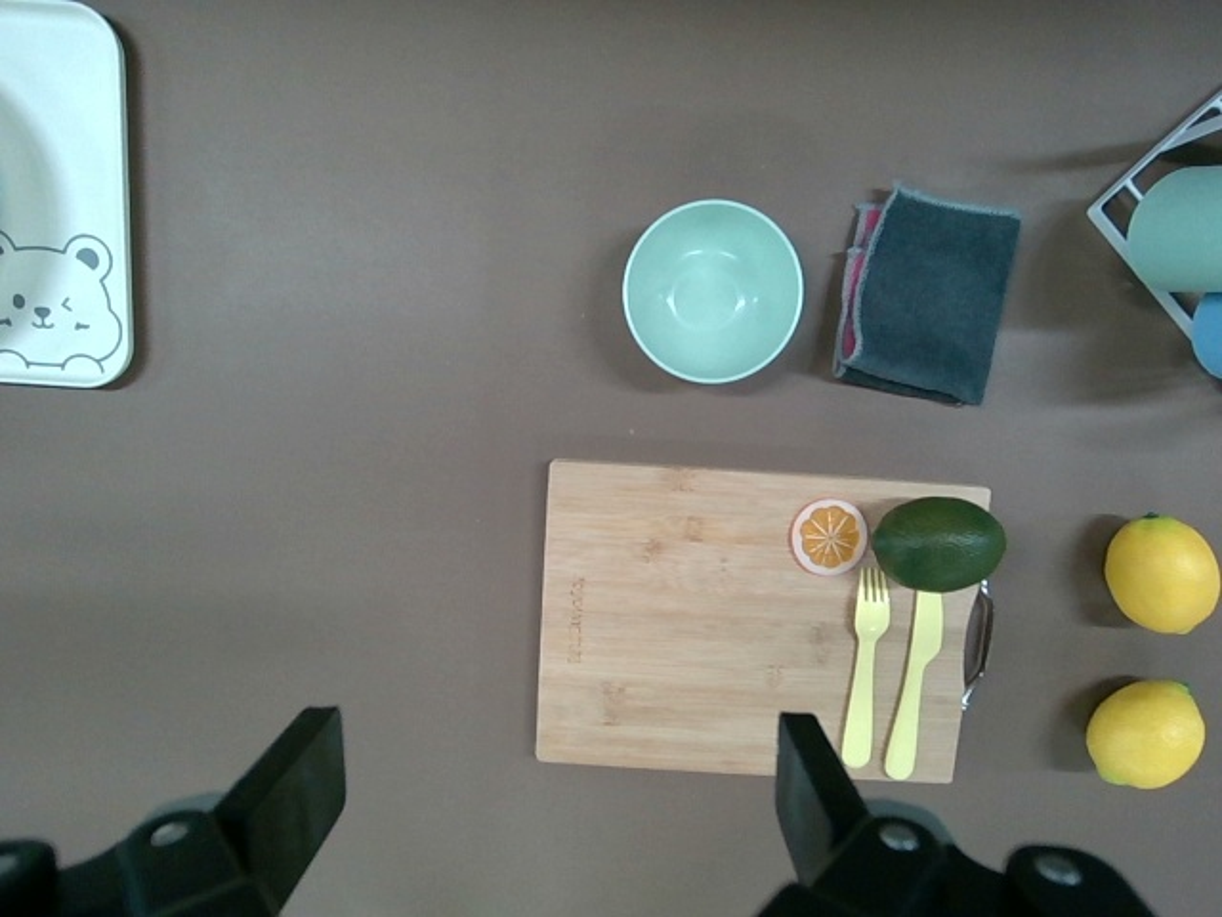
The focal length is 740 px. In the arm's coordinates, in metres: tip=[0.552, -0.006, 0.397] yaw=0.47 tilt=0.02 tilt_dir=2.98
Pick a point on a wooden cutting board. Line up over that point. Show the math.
Wooden cutting board: at (728, 612)
Going straight down, the gripper lands at: (606, 488)
Gap right in the image ≈ 0.091 m
Gap up in the image ≈ -0.094 m
Image right, in the arm's axes = (cos(yaw), sin(yaw)) = (cos(0.47), sin(0.47)) = (0.892, 0.453)
Image up, in the arm's axes = (-sin(yaw), cos(yaw)) = (-0.453, 0.892)
Move = gap right × image right + gap up × image up = 0.091 × (0.892, 0.453) + (-0.094) × (-0.453, 0.892) = (0.124, -0.043) m
New position = tip + move = (0.552, -0.006) + (0.124, -0.043) = (0.676, -0.049) m
Distance to move = √(0.124² + (-0.043)²) = 0.131 m
Lined up already (within 0.02 m)? 0.131 ≥ 0.02, so no
